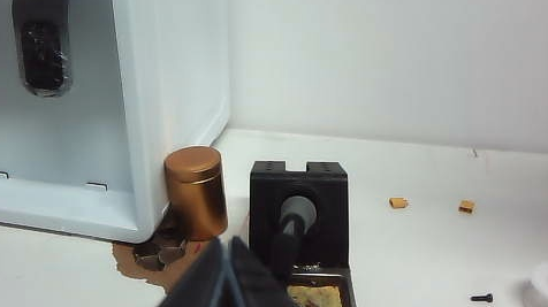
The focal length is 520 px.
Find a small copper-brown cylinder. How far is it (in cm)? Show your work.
Position in the image: (192, 167)
Opposite edges: (191, 147), (200, 239)
Apparent size = √((200 - 191)² + (239 - 147)²) = 92 px
True size ≈ 7.5 cm
Distance = focal length × true size / apparent size = 520 × 7.5 / 92 = 42.4 cm
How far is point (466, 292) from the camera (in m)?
0.36
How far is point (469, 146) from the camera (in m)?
0.57
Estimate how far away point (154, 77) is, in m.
0.39
